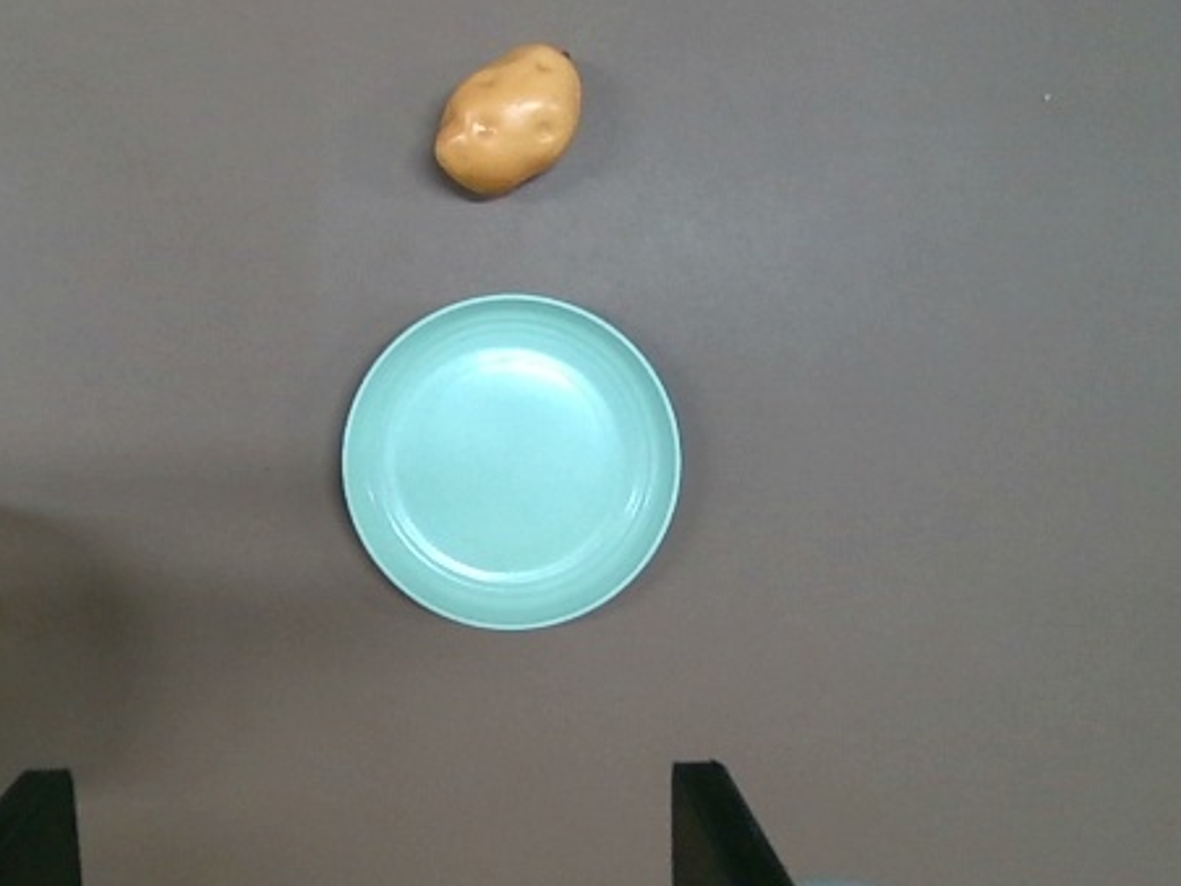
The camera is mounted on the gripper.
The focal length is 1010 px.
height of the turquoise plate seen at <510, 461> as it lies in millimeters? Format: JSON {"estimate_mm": 19}
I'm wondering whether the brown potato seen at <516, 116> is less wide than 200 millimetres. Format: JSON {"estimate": true}
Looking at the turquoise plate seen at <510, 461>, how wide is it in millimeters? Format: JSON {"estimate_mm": 196}
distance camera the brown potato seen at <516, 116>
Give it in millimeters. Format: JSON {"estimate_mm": 543}
